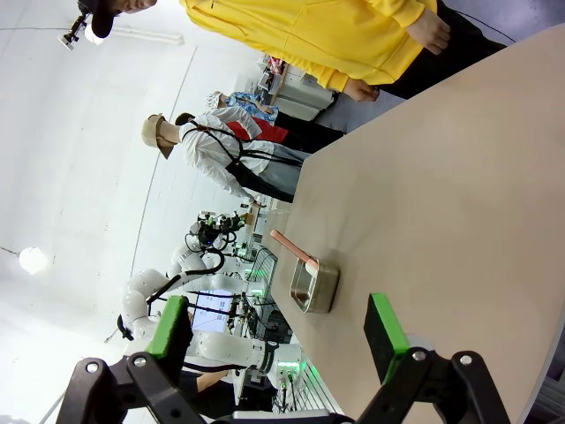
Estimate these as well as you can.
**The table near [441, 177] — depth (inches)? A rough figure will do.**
Approximately 17 in.

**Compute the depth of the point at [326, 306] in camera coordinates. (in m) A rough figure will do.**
I'd estimate 0.69 m.

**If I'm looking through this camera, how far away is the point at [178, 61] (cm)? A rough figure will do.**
Estimated at 462 cm.

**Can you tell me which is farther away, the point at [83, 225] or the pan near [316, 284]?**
My answer is the point at [83, 225].

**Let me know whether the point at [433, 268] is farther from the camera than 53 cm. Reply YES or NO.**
NO.

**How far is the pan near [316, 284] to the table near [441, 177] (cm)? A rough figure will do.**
Around 35 cm.

